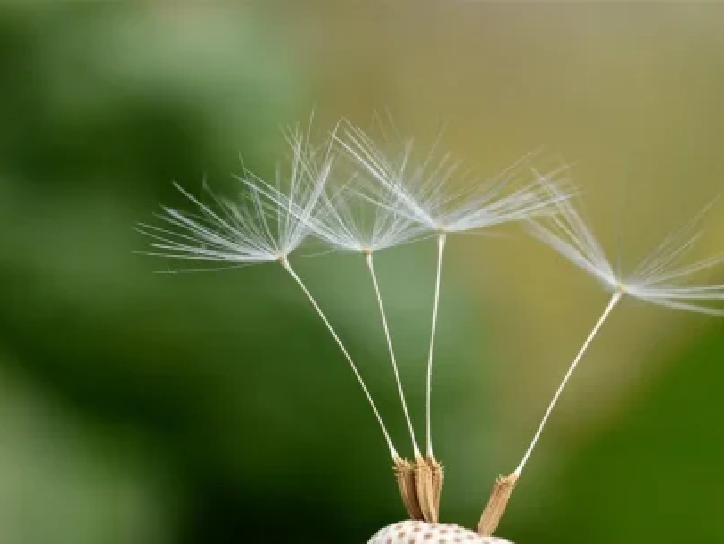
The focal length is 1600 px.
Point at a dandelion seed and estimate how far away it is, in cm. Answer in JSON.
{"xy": [439, 220], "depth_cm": 6.5}
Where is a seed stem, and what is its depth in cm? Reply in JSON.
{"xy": [510, 480], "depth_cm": 6.1}
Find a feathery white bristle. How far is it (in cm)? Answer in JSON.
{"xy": [651, 268], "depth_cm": 6.7}
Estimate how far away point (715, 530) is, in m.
0.069
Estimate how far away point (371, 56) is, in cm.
7.4
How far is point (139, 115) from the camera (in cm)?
6.7
